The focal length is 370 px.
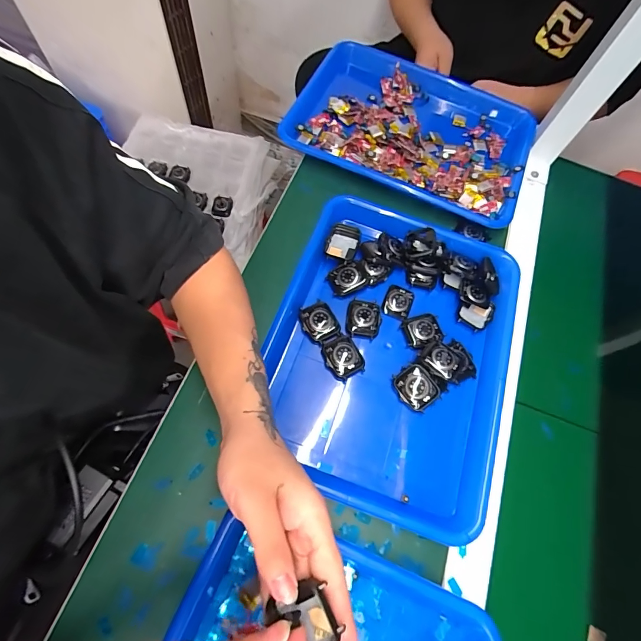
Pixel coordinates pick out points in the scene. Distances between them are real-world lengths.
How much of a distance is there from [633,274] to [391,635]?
696 millimetres

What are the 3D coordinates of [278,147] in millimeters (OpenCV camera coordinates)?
(-165, -678, 1437)

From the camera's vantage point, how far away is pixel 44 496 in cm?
33.4

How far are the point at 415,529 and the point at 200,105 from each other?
1232mm

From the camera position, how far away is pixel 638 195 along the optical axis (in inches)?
21.75

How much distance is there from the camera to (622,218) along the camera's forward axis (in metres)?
0.576

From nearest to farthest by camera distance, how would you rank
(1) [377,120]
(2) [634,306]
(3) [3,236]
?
(3) [3,236] < (1) [377,120] < (2) [634,306]

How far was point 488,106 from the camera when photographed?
22.62 inches

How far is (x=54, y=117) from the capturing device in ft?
0.797

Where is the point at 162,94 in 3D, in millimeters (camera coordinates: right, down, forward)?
(-456, -650, 1056)

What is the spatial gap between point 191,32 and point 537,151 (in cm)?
94.4

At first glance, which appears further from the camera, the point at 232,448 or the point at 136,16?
the point at 136,16

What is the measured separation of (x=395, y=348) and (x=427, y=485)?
14.1 centimetres

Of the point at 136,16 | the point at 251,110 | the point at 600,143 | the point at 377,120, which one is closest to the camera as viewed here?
the point at 377,120

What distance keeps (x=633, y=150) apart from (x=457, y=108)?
897 millimetres

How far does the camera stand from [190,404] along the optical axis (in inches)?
14.48

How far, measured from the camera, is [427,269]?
437 mm

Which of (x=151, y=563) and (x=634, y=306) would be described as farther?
(x=634, y=306)

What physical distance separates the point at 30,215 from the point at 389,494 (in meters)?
0.364

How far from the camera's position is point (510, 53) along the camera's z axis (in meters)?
0.709

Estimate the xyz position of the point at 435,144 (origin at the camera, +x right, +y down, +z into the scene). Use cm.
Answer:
(16.5, -25.3, 52.8)

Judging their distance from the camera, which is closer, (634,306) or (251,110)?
(634,306)

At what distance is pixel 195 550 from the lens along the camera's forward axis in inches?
12.86
